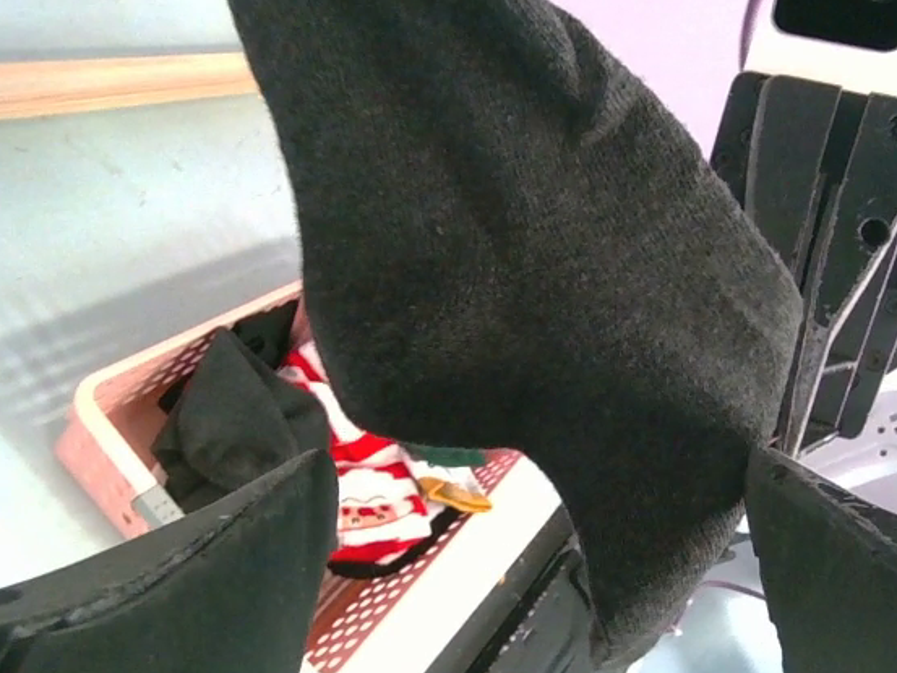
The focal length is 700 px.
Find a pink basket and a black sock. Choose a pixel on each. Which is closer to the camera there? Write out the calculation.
Pink basket: pixel (125, 385), depth: about 39.0 cm
Black sock: pixel (555, 304), depth: about 14.8 cm
Depths: 14.8 < 39.0
Answer: black sock
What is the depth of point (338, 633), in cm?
41.9
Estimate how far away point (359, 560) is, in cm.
45.3
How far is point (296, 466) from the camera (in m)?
0.129
